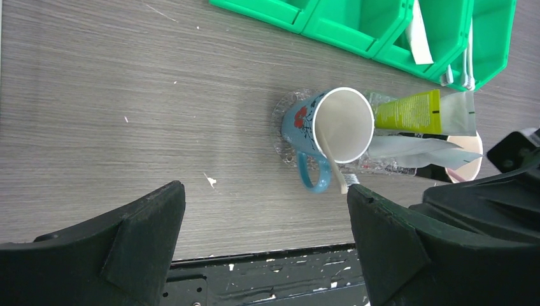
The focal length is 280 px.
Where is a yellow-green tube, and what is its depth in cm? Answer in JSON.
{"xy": [409, 114], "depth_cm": 30.7}
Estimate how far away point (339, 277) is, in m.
0.441
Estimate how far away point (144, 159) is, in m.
0.319
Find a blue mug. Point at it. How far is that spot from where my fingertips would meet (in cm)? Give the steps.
Where the fingertips would meet: at (265, 187), depth ≈ 14.9 cm
Blue mug: at (338, 108), depth ≈ 33.9 cm
Ahead = object depth - fingertip depth = 33.9 - 14.9 = 19.0 cm
Right of the fingertips ≈ 8.7 cm
Down from the fingertips ≈ -7.5 cm
Distance = sqrt(ahead^2 + right^2 + down^2) = sqrt(19.0^2 + 8.7^2 + (-7.5)^2) = 22.2 cm
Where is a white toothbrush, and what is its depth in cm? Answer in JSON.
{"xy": [326, 151], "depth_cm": 29.9}
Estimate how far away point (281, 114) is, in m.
0.383
